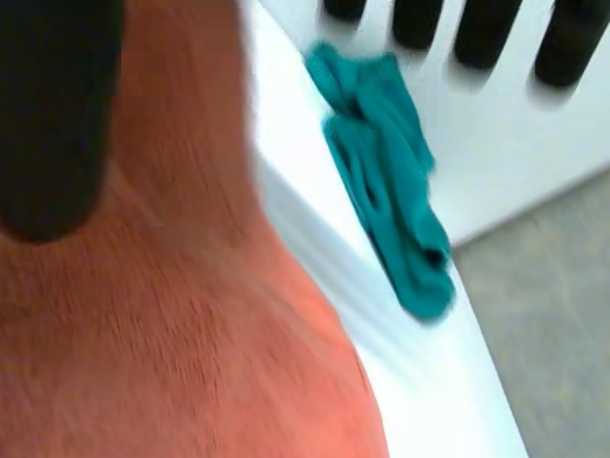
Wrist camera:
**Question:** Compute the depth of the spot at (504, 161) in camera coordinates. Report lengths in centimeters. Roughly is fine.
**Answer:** 74 centimeters.

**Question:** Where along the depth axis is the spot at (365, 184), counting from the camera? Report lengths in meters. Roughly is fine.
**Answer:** 0.48 meters.

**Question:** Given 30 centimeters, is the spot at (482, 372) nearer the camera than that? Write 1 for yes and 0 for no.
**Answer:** 0

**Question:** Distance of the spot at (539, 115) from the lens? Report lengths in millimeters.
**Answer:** 693 millimeters.

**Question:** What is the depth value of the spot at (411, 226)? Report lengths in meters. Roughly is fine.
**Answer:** 0.44 meters.

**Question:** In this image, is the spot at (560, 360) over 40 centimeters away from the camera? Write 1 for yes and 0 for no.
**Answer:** 1

